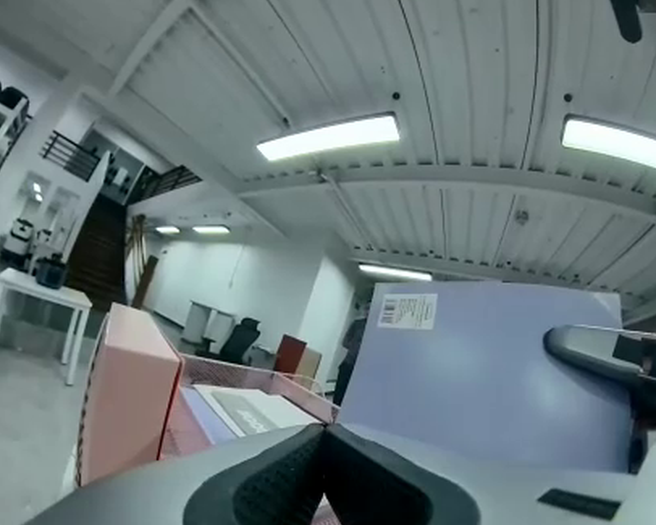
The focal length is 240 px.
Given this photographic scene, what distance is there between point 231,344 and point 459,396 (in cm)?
343.7

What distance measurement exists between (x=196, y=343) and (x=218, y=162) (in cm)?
292.9

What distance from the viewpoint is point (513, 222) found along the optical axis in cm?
236.2

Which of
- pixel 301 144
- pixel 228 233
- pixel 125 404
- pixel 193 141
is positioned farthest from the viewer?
pixel 228 233

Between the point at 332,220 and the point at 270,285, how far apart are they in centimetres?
146.0

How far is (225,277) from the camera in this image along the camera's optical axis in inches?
177.13

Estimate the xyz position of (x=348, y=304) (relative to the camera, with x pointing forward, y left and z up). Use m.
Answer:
(4.559, -0.387, -0.791)

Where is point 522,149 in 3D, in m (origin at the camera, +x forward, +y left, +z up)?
(1.596, -1.510, 0.945)

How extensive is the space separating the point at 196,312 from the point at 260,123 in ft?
10.657

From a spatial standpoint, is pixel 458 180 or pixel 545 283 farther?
pixel 545 283

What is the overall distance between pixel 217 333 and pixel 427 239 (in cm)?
364.1

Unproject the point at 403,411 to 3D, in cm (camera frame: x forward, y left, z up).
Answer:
(18.2, -6.7, -12.7)

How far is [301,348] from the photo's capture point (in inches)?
128.24

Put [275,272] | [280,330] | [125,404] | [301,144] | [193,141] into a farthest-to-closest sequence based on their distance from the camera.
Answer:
1. [275,272]
2. [280,330]
3. [193,141]
4. [301,144]
5. [125,404]

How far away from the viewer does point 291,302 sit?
3719mm

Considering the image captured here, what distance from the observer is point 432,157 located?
6.792 ft

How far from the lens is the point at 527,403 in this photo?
0.133 m

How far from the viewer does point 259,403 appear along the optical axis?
334 millimetres

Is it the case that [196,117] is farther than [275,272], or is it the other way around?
[275,272]

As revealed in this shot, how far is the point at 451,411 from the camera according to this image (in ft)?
0.527

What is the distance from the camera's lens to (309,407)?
14.76 inches

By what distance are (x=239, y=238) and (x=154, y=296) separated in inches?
110.74
